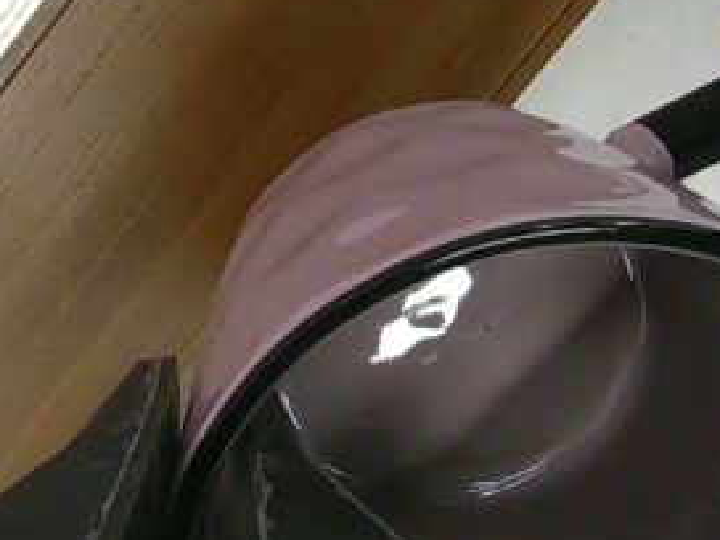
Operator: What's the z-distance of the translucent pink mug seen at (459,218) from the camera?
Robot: Its depth is about 11.2 cm.
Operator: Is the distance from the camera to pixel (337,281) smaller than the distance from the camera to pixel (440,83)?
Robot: yep
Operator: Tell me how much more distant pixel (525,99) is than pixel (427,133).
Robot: By about 12.8 cm.
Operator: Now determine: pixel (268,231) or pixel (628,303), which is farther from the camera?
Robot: Pixel (628,303) is farther.
